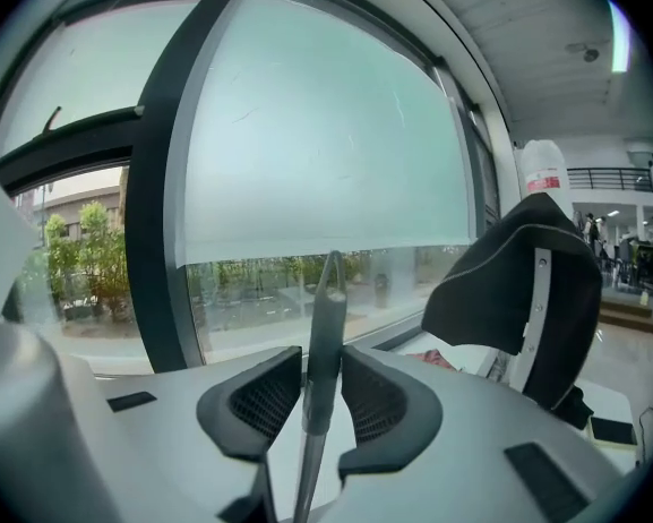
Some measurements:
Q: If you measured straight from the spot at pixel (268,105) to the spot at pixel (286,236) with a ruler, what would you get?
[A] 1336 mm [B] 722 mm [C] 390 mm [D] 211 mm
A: [C] 390 mm
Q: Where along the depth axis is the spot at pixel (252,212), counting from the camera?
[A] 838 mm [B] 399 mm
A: [B] 399 mm
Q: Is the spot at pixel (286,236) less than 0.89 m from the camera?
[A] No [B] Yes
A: [B] Yes
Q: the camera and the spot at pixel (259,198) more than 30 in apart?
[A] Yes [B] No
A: [B] No
